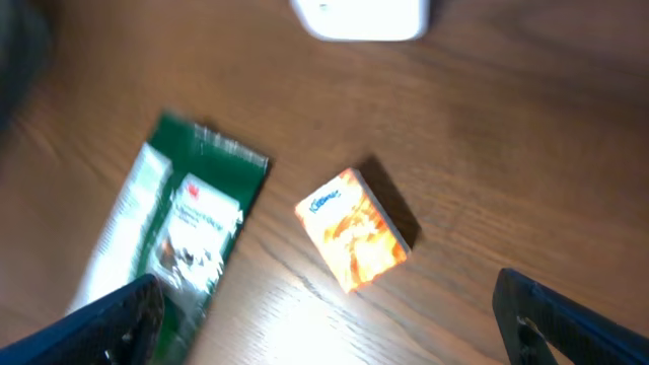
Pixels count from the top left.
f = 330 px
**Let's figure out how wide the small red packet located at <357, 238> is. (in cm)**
5.3 centimeters.

